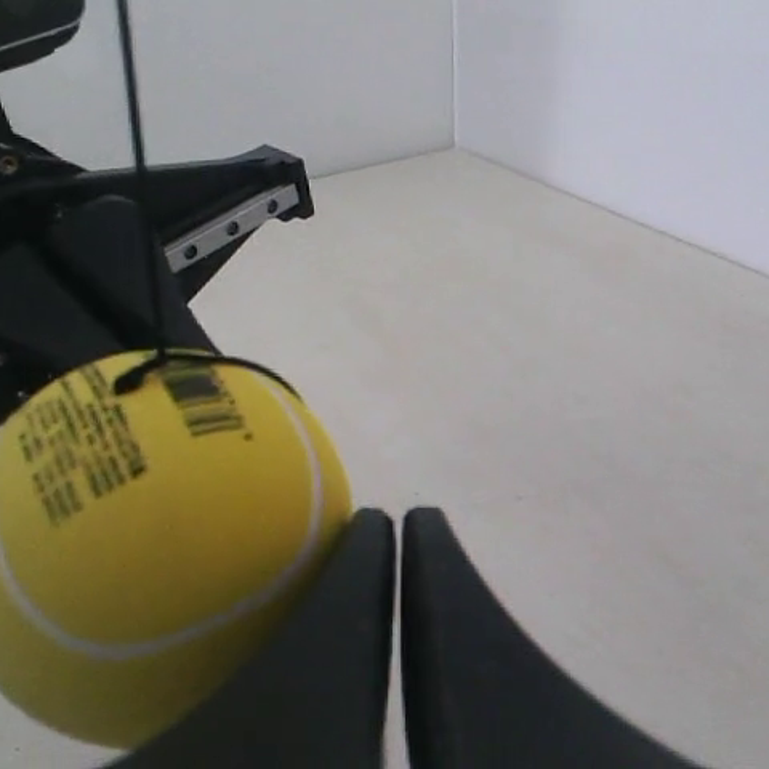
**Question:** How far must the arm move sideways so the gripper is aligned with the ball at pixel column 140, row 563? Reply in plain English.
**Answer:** Lining my fingers up with the ball at pixel column 140, row 563 takes a sideways move of 32 millimetres left.

